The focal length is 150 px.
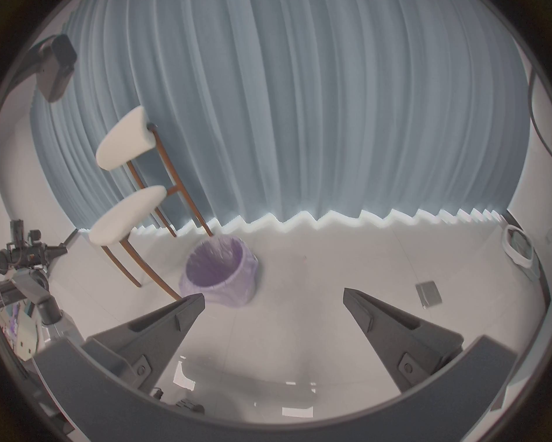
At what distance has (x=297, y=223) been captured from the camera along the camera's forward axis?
2.986 ft

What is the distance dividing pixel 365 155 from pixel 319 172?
22.8 centimetres

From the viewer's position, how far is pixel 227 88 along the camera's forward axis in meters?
0.473

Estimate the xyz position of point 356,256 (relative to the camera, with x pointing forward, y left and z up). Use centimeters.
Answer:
(66.6, -39.0, -17.1)

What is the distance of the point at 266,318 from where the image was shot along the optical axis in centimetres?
51.1

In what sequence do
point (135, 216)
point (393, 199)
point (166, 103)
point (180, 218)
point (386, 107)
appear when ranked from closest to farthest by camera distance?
point (135, 216) < point (386, 107) < point (166, 103) < point (393, 199) < point (180, 218)

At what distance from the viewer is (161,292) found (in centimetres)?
62.7

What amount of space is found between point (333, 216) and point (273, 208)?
0.377 m

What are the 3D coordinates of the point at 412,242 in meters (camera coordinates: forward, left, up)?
(0.649, -0.753, -0.120)

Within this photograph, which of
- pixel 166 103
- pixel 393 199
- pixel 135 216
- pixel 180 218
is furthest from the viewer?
pixel 180 218

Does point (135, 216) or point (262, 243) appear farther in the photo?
point (262, 243)

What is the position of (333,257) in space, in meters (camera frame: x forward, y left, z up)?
(0.686, -0.278, -0.174)

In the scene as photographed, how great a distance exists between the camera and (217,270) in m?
0.526

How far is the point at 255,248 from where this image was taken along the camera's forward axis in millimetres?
800

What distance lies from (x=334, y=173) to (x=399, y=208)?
1.640ft

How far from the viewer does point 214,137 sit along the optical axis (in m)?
0.648

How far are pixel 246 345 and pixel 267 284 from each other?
0.264m

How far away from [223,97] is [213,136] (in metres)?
0.206

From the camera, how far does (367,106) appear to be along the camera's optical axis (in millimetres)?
450

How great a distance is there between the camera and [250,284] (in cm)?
47.5

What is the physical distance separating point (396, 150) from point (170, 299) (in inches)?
51.03

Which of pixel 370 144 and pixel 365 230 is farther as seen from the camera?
pixel 365 230

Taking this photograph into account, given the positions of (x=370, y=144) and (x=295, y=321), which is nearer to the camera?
(x=295, y=321)
